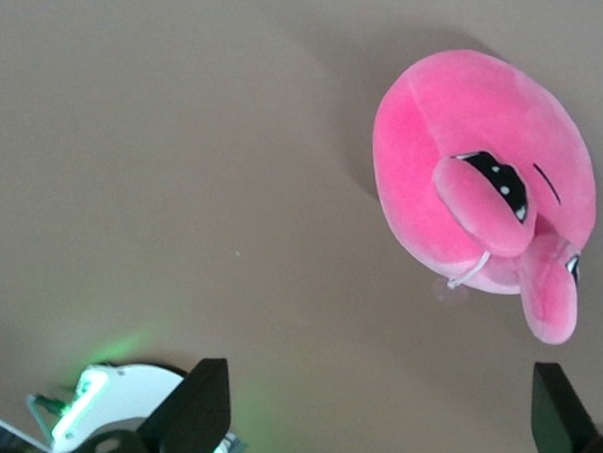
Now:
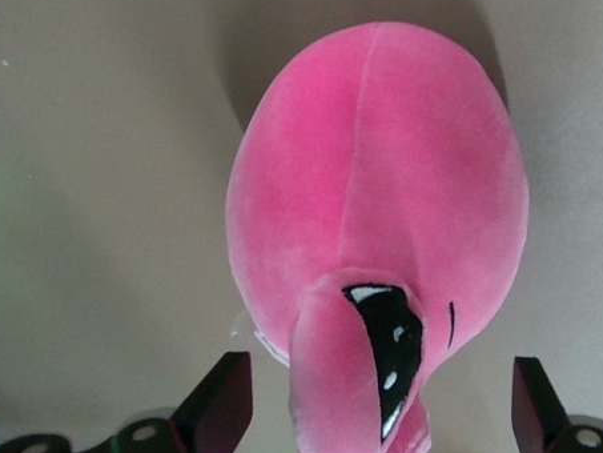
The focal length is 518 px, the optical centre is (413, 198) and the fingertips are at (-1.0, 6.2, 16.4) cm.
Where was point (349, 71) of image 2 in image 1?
[403, 91]
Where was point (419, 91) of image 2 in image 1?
[443, 74]
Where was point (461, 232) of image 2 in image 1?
[510, 121]
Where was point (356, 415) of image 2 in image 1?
[486, 196]
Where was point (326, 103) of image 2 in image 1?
[401, 113]
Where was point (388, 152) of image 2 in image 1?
[443, 109]
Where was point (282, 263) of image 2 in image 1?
[426, 199]
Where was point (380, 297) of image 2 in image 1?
[474, 157]
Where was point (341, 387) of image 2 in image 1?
[467, 182]
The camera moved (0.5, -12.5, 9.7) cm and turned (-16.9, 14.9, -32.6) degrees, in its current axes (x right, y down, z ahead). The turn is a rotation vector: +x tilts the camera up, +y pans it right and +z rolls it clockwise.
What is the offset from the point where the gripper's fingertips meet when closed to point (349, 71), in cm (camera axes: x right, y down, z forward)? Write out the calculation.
In image 1: (403, 91)
Lens distortion: small
Without the rotation = (403, 91) rotated by (16.9, -14.9, 32.6) degrees = (378, -108)
Disparity in y = -108 - 71 = -179 px
Pixels from centre = -108 - 198 = -306 px
Depth = (focal length * move down - pixels from centre * move ahead) / disparity = (518 * (-12.5) - (-306) * 9.7) / (-179) = (-6475 - (-2968.2)) / (-179) = -3506.8 / (-179) = 19.6 cm
Right of the camera = (x - centre x) * depth / focal length = (349 - 413) * 19.6 / 518 = -2.4 cm
Down from the camera = (y - centre y) * depth / focal length = (71 - 198) * 19.6 / 518 = -4.8 cm
Offset = (right, down, depth) - fingertips = (-2.4, -4.8, 19.6) - (-1.0, 6.2, 16.4) = (-1.4, -11.0, 3.2) cm
Between the fingers? no
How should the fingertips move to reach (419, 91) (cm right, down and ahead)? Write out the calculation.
In image 1: (443, 74)
Lens distortion: small
Without the rotation = (443, 74) rotated by (16.9, -14.9, 32.6) degrees = (426, -95)
Disparity in y = -95 - 91 = -186 px
Pixels from centre = -95 - 198 = -293 px
Depth = (focal length * move down - pixels from centre * move ahead) / disparity = (518 * (-12.5) - (-293) * 9.7) / (-186) = (-6475 - (-2842.1)) / (-186) = -3632.9 / (-186) = 19.5 cm
Right of the camera = (x - centre x) * depth / focal length = (419 - 413) * 19.5 / 518 = 0.2 cm
Down from the camera = (y - centre y) * depth / focal length = (91 - 198) * 19.5 / 518 = -4.0 cm
Offset = (right, down, depth) - fingertips = (0.2, -4.0, 19.5) - (-1.0, 6.2, 16.4) = (1.2, -10.2, 3.1) cm
Between the fingers? no
